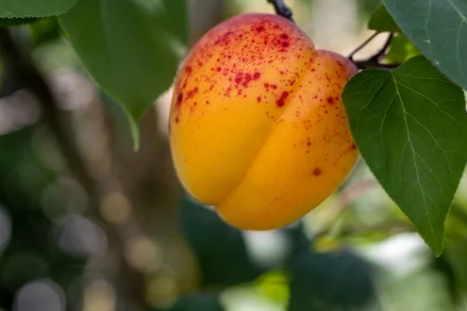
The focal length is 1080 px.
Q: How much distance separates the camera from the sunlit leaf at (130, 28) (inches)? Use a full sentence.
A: From the viewpoint of this photo, the sunlit leaf at (130, 28) is 11.6 in away.
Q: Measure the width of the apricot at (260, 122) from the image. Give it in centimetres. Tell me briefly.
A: The true width of the apricot at (260, 122) is 4.9 cm.
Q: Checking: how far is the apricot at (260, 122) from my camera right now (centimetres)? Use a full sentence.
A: The camera is separated from the apricot at (260, 122) by 24.1 cm.
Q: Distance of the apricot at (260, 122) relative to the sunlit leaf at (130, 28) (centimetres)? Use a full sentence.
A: A straight line from the sunlit leaf at (130, 28) to the apricot at (260, 122) would be 6.8 cm long.
